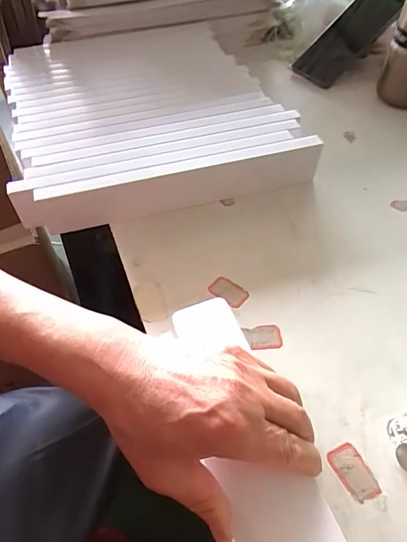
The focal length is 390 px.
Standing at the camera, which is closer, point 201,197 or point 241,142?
point 201,197

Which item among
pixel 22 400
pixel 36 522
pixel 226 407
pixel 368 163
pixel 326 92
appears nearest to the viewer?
pixel 226 407

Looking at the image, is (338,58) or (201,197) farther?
(338,58)

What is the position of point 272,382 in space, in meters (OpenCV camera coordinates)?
(0.044, 0.072, 0.256)

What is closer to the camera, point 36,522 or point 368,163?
point 36,522

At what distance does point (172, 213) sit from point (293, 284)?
0.516 ft

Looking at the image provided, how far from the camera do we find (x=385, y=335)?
348 mm

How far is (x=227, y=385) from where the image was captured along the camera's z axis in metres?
0.23

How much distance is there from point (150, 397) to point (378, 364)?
20.3 cm

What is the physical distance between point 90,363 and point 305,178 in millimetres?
329

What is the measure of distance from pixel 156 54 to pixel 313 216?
1.379 ft

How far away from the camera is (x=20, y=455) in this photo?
0.40 metres

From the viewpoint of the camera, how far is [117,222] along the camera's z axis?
43.5 cm

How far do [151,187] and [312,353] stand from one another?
230mm

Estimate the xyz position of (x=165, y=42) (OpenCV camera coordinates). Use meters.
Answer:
(-0.061, -0.362, 0.633)

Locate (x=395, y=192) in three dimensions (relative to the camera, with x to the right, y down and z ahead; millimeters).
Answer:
(212, -87, 455)

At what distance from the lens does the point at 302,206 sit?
1.465 feet

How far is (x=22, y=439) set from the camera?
40.2 cm

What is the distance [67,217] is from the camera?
1.364ft

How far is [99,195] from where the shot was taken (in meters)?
0.41

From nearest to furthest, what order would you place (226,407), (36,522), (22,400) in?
(226,407), (36,522), (22,400)

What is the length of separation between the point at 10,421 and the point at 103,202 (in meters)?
0.26

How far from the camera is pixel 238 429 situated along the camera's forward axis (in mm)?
216
